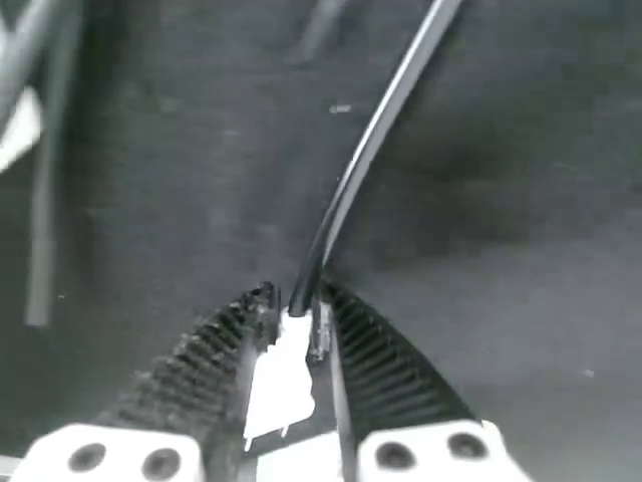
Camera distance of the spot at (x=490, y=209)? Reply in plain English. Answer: The range from the camera to the spot at (x=490, y=209) is 11.8 centimetres.
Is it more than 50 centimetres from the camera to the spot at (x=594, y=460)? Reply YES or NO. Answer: NO
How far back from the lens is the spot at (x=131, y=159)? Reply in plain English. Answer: Along the camera's viewing axis, the spot at (x=131, y=159) is 10.6 centimetres out.
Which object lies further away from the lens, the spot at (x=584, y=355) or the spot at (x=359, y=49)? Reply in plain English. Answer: For the spot at (x=584, y=355) versus the spot at (x=359, y=49), the deeper object is the spot at (x=584, y=355).
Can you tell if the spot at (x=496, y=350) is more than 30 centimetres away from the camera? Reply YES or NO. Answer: NO
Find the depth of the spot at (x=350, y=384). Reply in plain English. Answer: From the lens, the spot at (x=350, y=384) is about 9.4 centimetres away.
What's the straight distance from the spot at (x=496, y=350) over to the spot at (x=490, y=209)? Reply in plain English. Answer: Taking depth into account, the spot at (x=496, y=350) and the spot at (x=490, y=209) are 6.3 centimetres apart.
